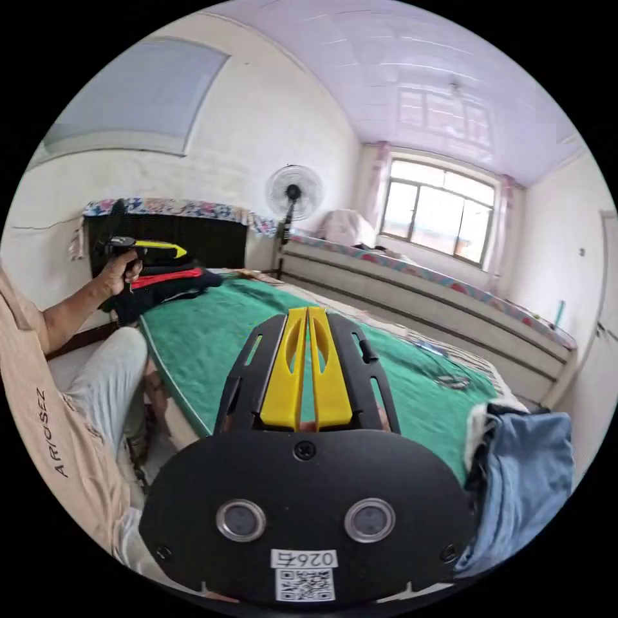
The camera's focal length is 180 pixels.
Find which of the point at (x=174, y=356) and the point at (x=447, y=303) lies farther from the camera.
the point at (x=447, y=303)

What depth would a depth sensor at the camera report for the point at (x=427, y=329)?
1.41 m

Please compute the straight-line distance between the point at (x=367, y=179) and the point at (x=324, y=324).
4.09 m

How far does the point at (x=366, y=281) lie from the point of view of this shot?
1.61 m

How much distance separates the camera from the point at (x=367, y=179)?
2.99 m

